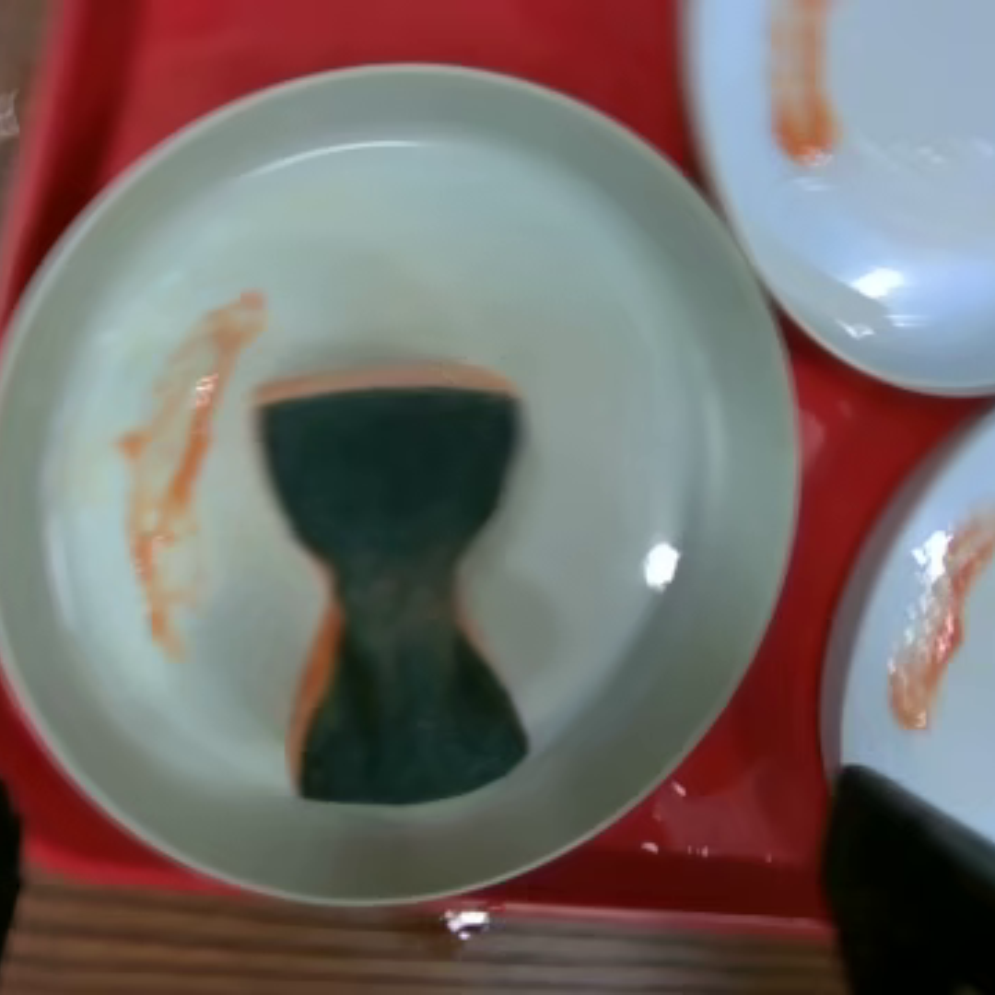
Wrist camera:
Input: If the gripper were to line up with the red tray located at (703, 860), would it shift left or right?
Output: right
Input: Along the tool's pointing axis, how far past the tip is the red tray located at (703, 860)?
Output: 0.116m
